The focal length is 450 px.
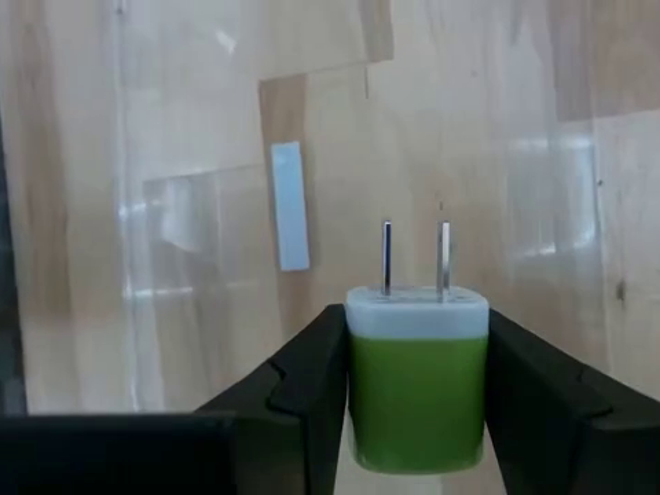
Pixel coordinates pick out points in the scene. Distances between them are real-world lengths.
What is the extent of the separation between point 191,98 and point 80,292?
76 mm

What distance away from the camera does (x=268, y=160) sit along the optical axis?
142 millimetres

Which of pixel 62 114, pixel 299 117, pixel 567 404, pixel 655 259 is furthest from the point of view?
pixel 62 114

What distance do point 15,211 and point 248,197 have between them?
0.288ft

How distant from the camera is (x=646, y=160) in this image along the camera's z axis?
0.371ft

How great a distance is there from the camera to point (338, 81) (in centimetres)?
13.6

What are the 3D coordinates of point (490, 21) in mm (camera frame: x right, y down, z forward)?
(46, -65, 124)

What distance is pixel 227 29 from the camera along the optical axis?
0.478 feet

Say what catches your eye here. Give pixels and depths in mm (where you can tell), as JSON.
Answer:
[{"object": "white strip", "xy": [286, 204], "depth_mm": 140}, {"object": "prongs", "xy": [444, 259]}, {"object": "green plug adapter", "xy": [420, 385], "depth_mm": 81}]

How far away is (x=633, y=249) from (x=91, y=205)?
170 mm

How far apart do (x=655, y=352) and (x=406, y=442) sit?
0.262 feet

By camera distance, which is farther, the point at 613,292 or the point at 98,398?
the point at 98,398

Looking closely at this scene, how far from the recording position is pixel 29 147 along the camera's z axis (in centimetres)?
16.5

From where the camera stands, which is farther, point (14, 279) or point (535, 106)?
point (14, 279)

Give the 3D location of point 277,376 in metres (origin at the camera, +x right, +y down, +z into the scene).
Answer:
(-0.008, 0.020, 0.070)

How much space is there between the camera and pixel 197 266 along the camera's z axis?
14.8cm

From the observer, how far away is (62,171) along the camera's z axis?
161 mm

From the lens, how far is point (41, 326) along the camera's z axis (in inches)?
6.41
